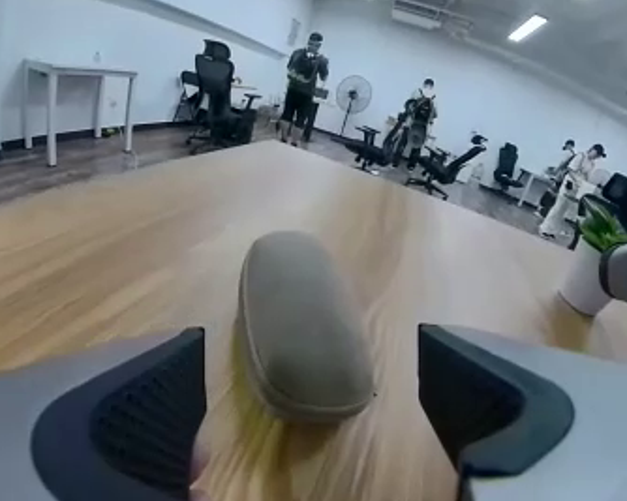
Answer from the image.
straight-line distance the wooden table at (66, 254) to the surface at (368, 36) (m)	6.28
the surface at (453, 164) to the wooden table at (66, 254) depth separation (m)	2.93
the surface at (419, 34) distance to camera (m)	4.26
range offset the surface at (199, 145) behind the surface at (91, 323) (m)	2.71
deeper of the surface at (299, 32) and the surface at (385, 353)	surface at (299, 32)
estimated depth of the surface at (368, 36) (m)	4.58
